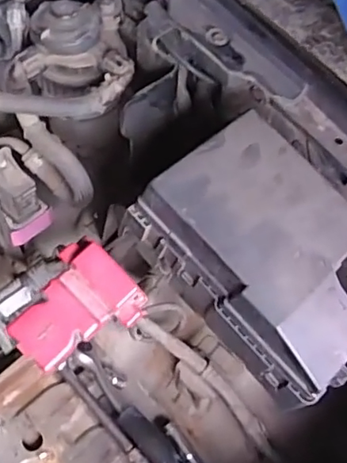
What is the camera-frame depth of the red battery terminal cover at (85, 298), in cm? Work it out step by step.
Opposite edges: (22, 354), (119, 264)
Physical span parallel to the image plane ≈ 10.6 cm
Span in pixels = √((119 - 22)² + (354 - 264)²) = 132 px
Focal length ≈ 560 px
Depth = focal length × physical span / span in pixels = 560 × 10.6 / 132 = 45.0 cm
